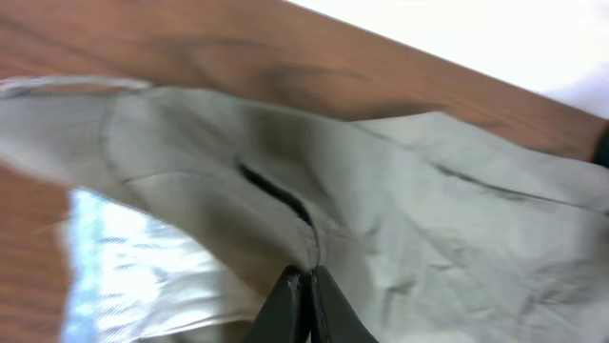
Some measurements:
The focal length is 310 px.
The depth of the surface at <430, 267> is 10.2 in.
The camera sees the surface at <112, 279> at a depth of 7.7 in.
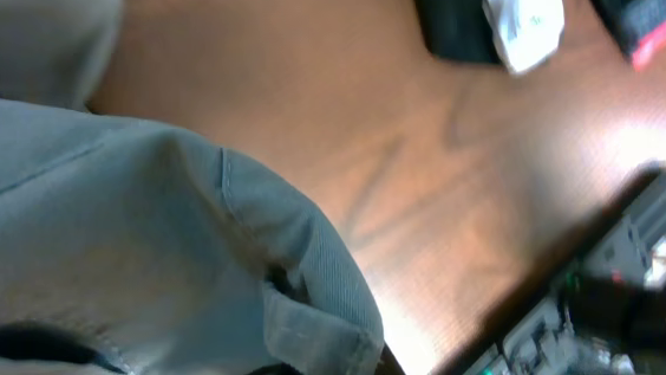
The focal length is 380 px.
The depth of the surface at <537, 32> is 13.9 in.
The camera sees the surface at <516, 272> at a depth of 15.0 in.
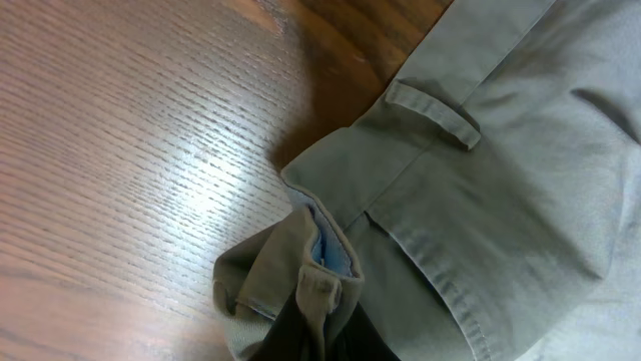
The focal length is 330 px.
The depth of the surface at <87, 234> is 7.1 in.
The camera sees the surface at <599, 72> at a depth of 6.2 in.
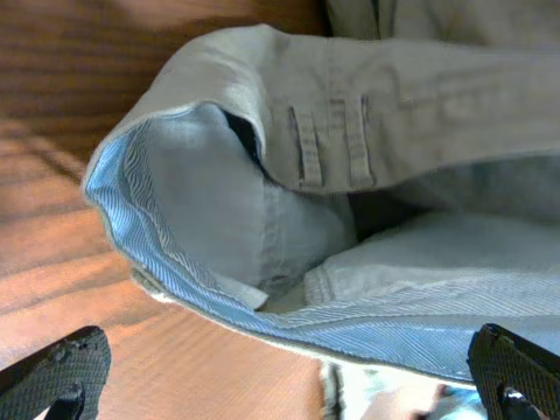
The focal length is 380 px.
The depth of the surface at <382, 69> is 7.6 in.
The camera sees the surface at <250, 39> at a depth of 7.5 in.
